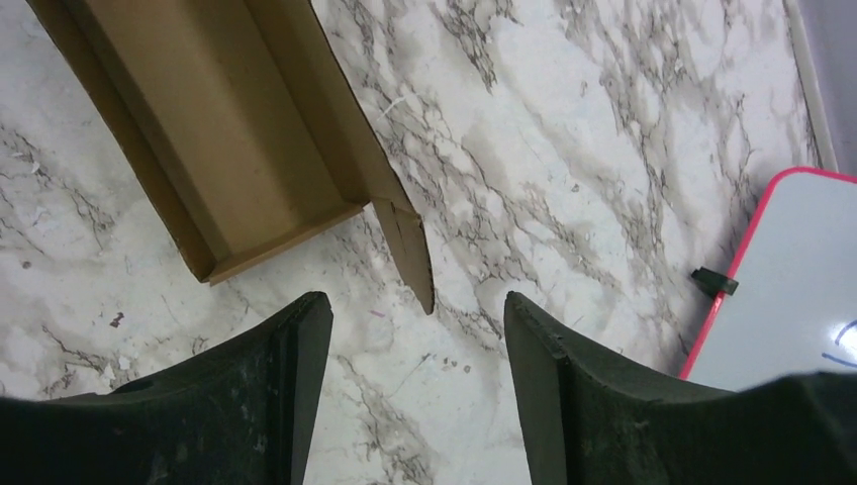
Q: Looking at the gripper, is the box at <212, 80> off to its left or its right?
A: left
Q: How far must you still advance to be level with the box at <212, 80> (centimetres)?
A: 16cm
